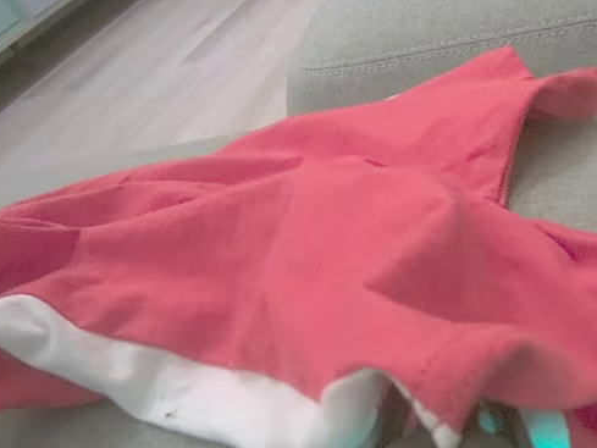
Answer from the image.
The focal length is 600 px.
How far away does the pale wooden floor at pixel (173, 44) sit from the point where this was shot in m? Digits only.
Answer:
2.154
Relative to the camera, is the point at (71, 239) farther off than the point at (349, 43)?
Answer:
nope
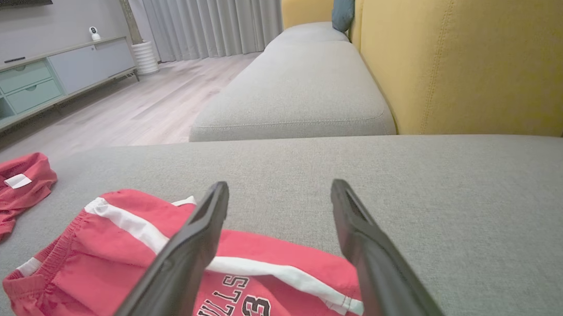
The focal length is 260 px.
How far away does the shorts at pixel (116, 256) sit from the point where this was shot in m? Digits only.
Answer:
0.231
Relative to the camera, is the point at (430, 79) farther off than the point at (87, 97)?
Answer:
nope
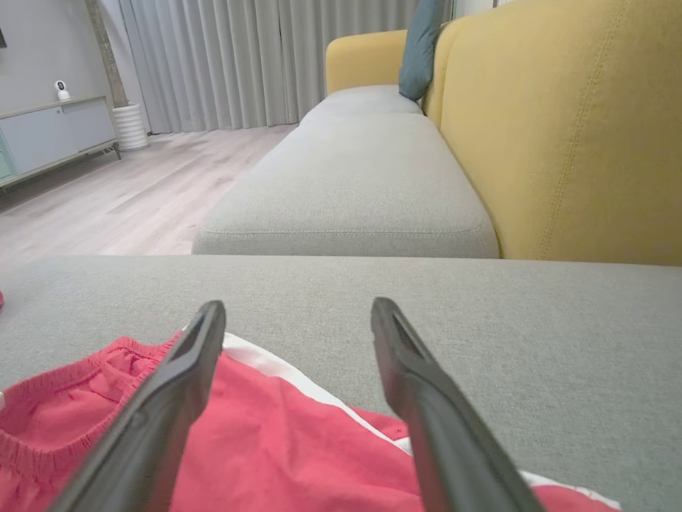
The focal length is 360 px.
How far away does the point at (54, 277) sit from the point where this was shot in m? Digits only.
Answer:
0.453
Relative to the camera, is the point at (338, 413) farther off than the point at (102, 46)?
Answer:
nope
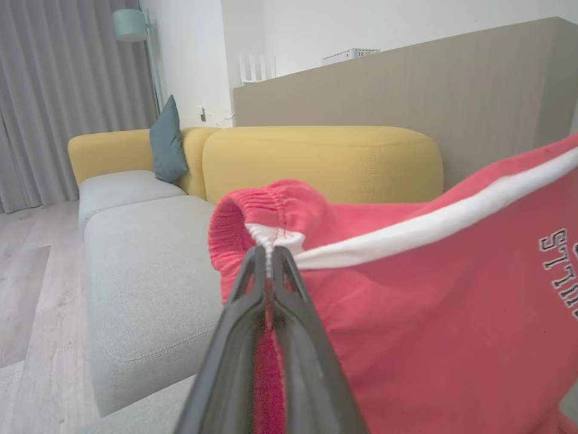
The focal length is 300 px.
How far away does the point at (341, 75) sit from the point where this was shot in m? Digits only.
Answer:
1.096
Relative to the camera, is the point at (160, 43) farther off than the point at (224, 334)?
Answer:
yep
